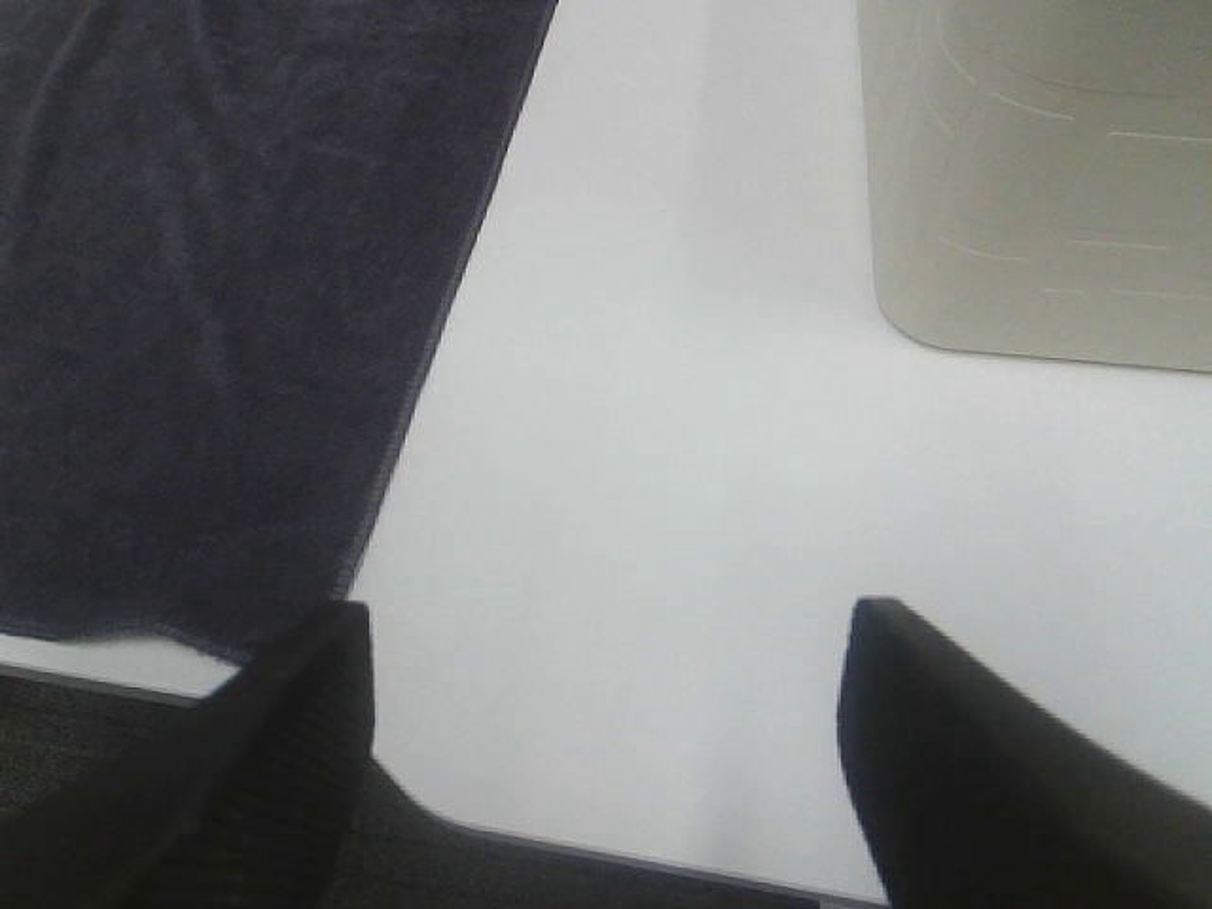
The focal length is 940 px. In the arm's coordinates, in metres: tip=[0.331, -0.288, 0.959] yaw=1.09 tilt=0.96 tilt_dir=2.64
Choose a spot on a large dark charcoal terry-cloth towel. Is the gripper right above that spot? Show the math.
Large dark charcoal terry-cloth towel: at (247, 184)
Where the gripper would land: (567, 900)
Gap right in the picture ≈ -0.162 m
Gap up in the picture ≈ 0.319 m
Picture right, in the arm's axes = (cos(yaw), sin(yaw)) = (cos(1.09), sin(1.09)) = (0.462, 0.887)
Picture up, in the arm's axes = (-sin(yaw), cos(yaw)) = (-0.887, 0.462)
Move = gap right × picture right + gap up × picture up = -0.162 × (0.462, 0.887) + 0.319 × (-0.887, 0.462) = (-0.358, 0.004) m
Goal = tip + move = (0.331, -0.288) + (-0.358, 0.004) = (-0.027, -0.284) m
Length of the move = √((-0.358)² + 0.004²) = 0.358 m
Lined up (within 0.02 m)? 0.358 ≥ 0.02, so no
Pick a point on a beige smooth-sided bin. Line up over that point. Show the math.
Beige smooth-sided bin: at (1042, 127)
Where the gripper would land: (567, 900)
Gap right in the picture ≈ 0.138 m
Gap up in the picture ≈ 0.194 m
Picture right, in the arm's axes = (cos(yaw), sin(yaw)) = (cos(1.09), sin(1.09)) = (0.462, 0.887)
Picture up, in the arm's axes = (-sin(yaw), cos(yaw)) = (-0.887, 0.462)
Move = gap right × picture right + gap up × picture up = 0.138 × (0.462, 0.887) + 0.194 × (-0.887, 0.462) = (-0.108, 0.212) m
Goal = tip + move = (0.331, -0.288) + (-0.108, 0.212) = (0.223, -0.076) m
Length of the move = √((-0.108)² + 0.212²) = 0.238 m
Already lined up (within 0.02 m)? 0.238 ≥ 0.02, so no
